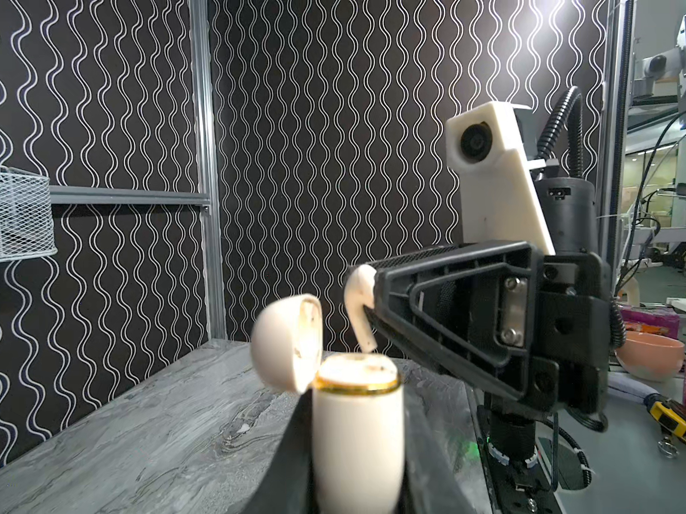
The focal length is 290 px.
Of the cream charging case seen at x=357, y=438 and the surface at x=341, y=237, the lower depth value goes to the cream charging case seen at x=357, y=438.
